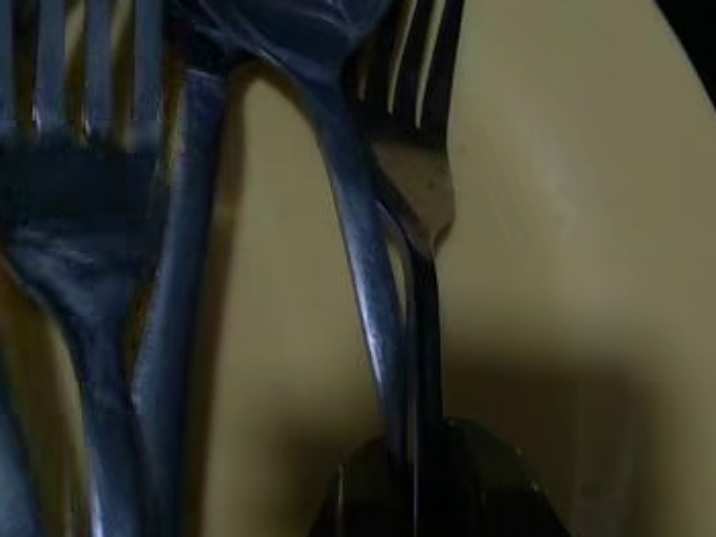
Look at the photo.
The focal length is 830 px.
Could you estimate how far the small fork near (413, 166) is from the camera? 0.11 meters
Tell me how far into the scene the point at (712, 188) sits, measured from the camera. 0.12 meters
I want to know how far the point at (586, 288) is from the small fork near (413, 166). 0.03 meters
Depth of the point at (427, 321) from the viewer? 0.10 meters
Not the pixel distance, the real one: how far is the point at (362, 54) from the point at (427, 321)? 0.04 meters
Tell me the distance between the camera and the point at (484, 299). 0.12 meters
